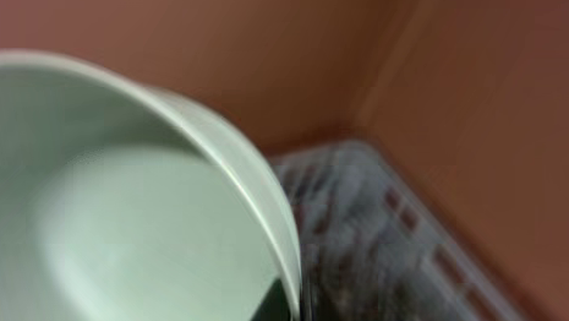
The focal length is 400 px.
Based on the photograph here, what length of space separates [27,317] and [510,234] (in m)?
0.607

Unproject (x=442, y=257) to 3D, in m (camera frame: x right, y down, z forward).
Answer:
(0.187, 0.115, 0.466)

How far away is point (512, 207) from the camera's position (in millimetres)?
561

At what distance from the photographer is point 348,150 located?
52.8 cm

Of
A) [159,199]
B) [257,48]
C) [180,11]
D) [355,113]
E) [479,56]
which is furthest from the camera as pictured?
[355,113]

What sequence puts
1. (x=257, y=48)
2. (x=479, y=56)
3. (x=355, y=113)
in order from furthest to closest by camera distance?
(x=355, y=113) → (x=479, y=56) → (x=257, y=48)

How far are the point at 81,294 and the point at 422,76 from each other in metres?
0.588

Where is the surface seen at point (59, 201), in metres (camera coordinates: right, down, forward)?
(-0.080, 0.015, 0.143)

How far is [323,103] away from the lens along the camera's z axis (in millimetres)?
638

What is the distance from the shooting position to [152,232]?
148mm

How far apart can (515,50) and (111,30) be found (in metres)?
0.485

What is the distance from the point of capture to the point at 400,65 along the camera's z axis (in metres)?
0.645

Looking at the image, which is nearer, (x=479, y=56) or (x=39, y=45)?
(x=39, y=45)

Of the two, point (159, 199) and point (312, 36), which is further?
point (312, 36)

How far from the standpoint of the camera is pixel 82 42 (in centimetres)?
32.1

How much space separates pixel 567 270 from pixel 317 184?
1.167 feet

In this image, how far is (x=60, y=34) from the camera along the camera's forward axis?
1.000 feet

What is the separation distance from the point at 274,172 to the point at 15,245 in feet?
1.122

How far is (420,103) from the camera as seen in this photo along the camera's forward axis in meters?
0.638

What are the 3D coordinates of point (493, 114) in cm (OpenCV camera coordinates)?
(29.8, -6.5, 55.2)

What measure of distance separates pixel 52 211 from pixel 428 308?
0.449 meters

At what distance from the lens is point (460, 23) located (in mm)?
554

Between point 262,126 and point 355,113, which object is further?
point 355,113
